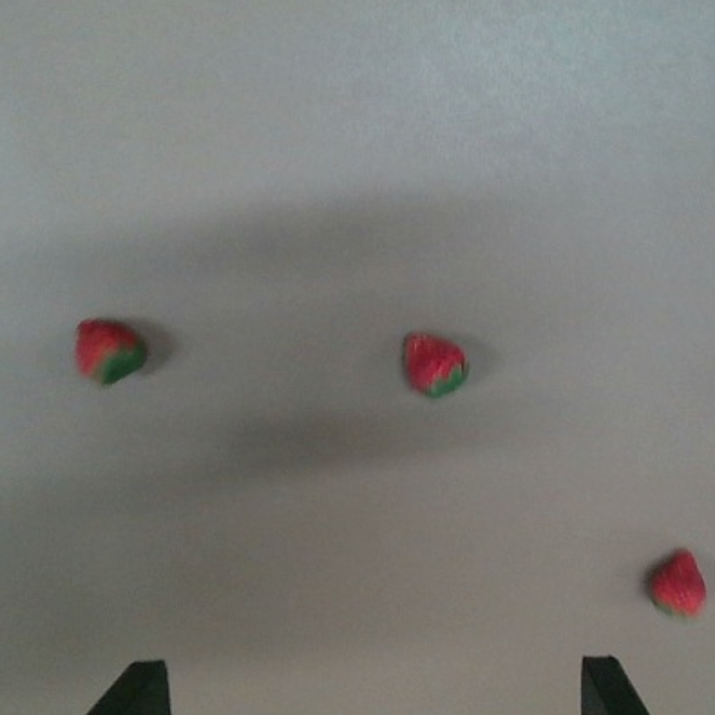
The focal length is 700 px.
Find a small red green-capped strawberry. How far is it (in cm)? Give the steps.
Position in the image: (111, 350)
Endpoints: (112, 321), (112, 382)
Span in the image = 382 − 321 = 61 px
Actual span ≈ 3.3 cm
Distance from the camera = focal length × actual span / span in the image = 700 × 3.3 / 61 = 37.9 cm
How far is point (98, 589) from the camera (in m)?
0.447
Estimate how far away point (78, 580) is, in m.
0.444
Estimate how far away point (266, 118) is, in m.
0.340
